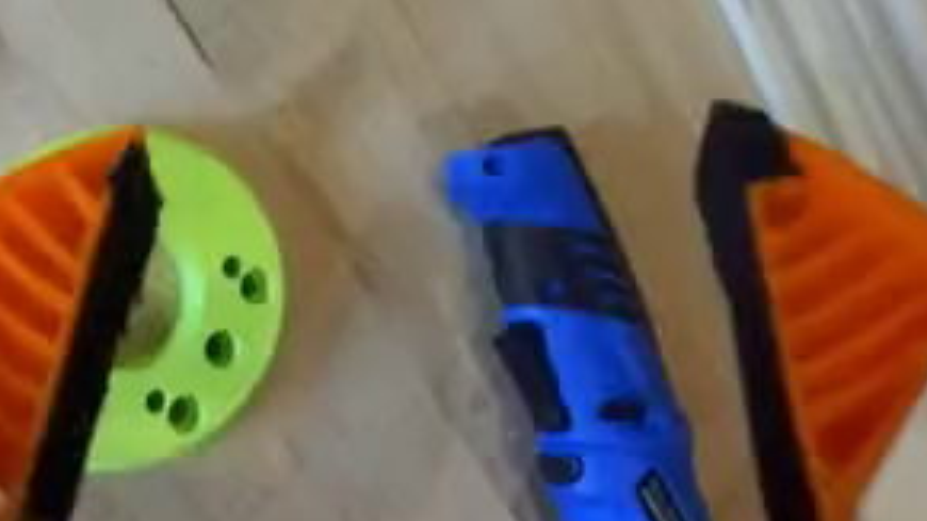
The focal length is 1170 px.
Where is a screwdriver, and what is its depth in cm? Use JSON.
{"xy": [589, 401], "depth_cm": 33.1}
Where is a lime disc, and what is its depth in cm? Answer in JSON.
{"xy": [171, 292], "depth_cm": 30.9}
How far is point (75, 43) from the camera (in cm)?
31.9
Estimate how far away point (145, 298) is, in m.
0.307
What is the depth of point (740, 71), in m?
0.434
